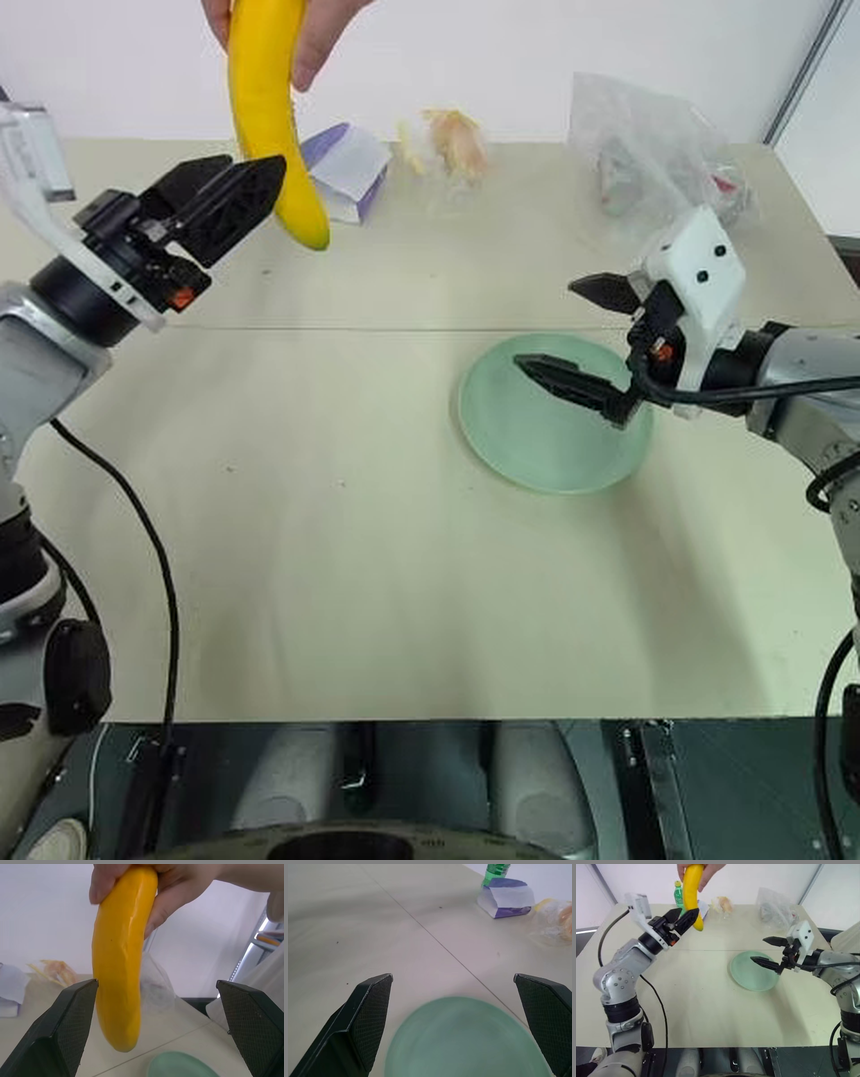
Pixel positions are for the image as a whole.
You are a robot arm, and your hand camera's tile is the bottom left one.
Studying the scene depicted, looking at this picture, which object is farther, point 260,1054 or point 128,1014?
point 128,1014

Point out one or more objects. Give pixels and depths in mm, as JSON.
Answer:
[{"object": "banana", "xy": [118, 966], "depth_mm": 98}]

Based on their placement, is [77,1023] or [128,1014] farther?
[128,1014]

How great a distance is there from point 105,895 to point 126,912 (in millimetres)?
24

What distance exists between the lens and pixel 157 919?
132 mm

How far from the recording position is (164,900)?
133 millimetres

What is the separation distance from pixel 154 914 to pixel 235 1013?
0.277ft

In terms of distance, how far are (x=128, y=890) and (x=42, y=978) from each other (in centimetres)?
48.3

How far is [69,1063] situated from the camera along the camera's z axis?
66mm

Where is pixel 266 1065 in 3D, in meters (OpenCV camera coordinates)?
(0.045, 0.034, 0.064)

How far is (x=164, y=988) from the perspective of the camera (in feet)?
1.868

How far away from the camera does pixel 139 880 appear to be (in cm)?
10.3

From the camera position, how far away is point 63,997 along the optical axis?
7.2cm

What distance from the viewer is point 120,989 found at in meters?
0.101

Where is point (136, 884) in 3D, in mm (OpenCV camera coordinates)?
(-4, -51, 102)

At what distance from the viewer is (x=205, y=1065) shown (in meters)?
0.412

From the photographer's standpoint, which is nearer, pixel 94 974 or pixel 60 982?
pixel 94 974
